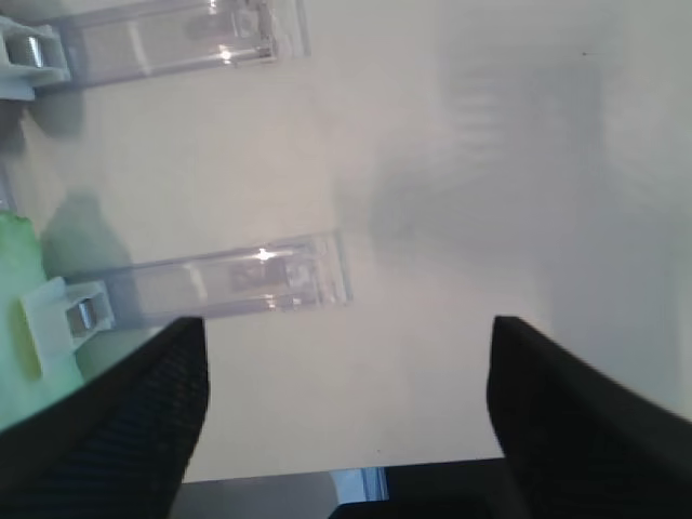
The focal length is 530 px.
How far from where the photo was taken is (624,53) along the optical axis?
0.249m

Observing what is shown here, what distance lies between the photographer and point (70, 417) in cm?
7.7

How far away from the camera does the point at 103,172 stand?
273mm

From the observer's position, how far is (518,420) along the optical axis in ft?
0.342

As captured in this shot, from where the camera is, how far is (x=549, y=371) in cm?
9.2

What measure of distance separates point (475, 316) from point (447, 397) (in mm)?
48

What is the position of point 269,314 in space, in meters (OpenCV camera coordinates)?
(-0.042, 0.038, 0.282)

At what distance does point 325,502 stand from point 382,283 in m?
0.139

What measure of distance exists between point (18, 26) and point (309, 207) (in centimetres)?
15.0

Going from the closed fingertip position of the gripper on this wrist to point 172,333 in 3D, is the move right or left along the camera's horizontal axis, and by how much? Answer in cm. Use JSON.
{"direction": "left", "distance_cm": 3.5}

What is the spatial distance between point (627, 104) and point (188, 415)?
0.792 feet

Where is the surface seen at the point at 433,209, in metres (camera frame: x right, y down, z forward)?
(0.043, -0.017, 0.267)

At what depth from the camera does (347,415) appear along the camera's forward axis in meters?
0.291

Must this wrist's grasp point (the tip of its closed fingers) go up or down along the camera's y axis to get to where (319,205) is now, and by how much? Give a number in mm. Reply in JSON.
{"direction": "up", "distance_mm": 44}

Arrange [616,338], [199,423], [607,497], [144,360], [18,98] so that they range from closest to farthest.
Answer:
[607,497] → [144,360] → [199,423] → [18,98] → [616,338]

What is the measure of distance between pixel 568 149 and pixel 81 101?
24.2cm

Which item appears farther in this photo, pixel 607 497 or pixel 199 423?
pixel 199 423

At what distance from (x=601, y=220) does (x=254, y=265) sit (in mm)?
177

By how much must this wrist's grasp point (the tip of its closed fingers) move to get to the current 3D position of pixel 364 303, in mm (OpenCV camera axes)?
(9, 7, 156)

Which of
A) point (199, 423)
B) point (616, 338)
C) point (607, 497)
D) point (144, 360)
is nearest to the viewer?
point (607, 497)

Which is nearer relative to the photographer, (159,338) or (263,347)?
(159,338)

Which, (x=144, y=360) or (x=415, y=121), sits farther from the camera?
(x=415, y=121)

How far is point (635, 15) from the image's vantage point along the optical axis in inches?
9.67

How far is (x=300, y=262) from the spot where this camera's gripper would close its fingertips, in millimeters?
156

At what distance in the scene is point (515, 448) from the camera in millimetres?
107

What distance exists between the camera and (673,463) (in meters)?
0.063

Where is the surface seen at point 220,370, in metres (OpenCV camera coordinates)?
(-0.071, 0.070, 0.290)
